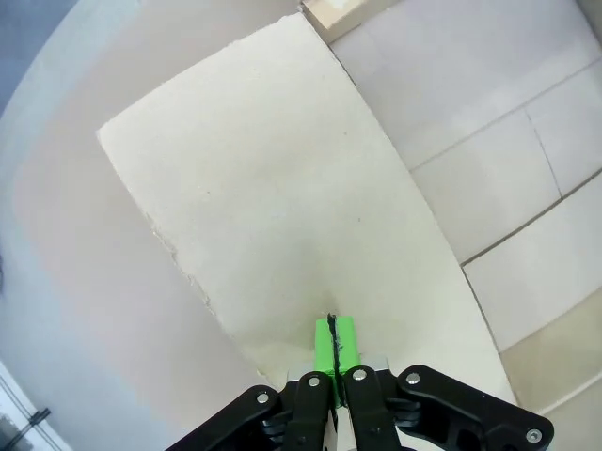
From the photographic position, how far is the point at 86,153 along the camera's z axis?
0.33 meters

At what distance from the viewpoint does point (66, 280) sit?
15.68 inches

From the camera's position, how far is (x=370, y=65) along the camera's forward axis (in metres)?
0.25

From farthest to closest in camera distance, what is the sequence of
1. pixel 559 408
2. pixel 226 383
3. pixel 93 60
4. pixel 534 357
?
pixel 226 383
pixel 93 60
pixel 534 357
pixel 559 408

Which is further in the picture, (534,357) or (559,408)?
(534,357)

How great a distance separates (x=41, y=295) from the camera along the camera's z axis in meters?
0.43

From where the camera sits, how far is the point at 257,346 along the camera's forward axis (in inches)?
6.37

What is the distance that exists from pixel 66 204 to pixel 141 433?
0.42m

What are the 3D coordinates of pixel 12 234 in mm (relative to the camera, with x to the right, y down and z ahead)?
(-457, 8, 405)

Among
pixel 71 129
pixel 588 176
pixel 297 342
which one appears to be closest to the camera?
pixel 297 342

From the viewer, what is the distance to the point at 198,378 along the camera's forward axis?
396mm

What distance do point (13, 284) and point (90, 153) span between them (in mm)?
349

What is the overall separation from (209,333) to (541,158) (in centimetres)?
38.2

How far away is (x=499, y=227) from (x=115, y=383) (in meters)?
0.56

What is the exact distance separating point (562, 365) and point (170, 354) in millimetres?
441

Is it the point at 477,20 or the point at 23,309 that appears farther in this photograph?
the point at 23,309

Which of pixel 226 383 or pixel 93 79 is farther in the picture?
pixel 226 383

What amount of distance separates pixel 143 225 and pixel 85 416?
0.52 meters

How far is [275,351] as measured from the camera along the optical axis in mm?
162

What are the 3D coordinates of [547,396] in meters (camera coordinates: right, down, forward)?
(0.218, 0.147, 0.215)

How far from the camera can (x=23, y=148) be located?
1.147 feet

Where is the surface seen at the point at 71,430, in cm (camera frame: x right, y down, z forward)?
(-54.9, 48.6, 58.5)

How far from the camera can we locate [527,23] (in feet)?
0.67
